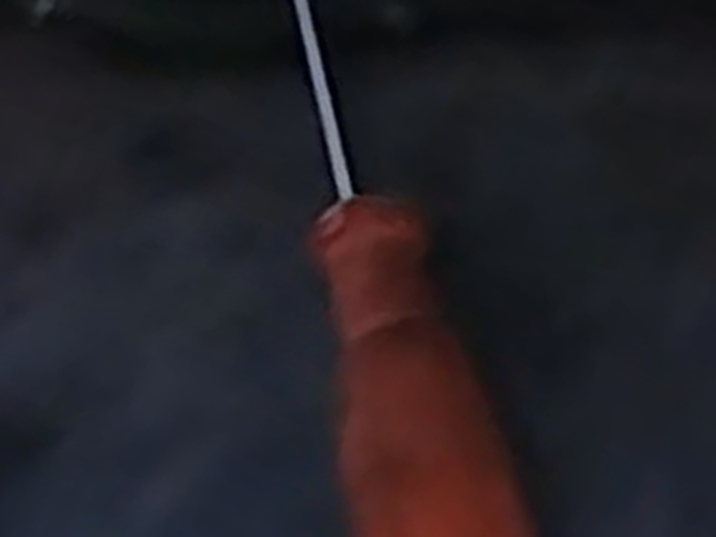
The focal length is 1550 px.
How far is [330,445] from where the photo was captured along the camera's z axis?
318 mm

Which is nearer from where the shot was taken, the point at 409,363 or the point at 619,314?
the point at 409,363

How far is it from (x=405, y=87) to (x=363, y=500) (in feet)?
0.473

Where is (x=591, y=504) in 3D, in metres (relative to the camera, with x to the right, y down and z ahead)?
(0.047, 0.047, 0.309)

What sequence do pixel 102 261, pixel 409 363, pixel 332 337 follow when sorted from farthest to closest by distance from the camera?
pixel 102 261 → pixel 332 337 → pixel 409 363

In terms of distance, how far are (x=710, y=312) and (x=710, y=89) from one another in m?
0.097

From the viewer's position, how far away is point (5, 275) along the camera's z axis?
0.357 meters

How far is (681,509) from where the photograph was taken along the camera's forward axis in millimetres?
306

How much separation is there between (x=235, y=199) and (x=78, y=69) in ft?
0.241

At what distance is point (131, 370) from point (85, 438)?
0.060ft

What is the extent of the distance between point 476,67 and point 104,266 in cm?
11.6

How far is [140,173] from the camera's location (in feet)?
1.240

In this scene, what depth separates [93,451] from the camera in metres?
0.328

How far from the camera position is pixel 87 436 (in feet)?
1.083

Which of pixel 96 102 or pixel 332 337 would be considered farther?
pixel 96 102

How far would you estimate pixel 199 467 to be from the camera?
1.058ft

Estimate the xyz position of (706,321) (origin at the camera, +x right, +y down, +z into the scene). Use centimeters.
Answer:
(7.5, 1.1, 33.2)

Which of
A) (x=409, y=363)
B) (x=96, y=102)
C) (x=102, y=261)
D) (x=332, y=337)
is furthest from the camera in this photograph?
(x=96, y=102)

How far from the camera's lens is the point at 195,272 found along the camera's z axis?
0.350 m

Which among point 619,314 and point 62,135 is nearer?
point 619,314

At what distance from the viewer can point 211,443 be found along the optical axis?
1.065 feet

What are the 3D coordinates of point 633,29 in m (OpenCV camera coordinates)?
(0.076, -0.066, 0.431)

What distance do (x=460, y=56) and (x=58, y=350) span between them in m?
0.138
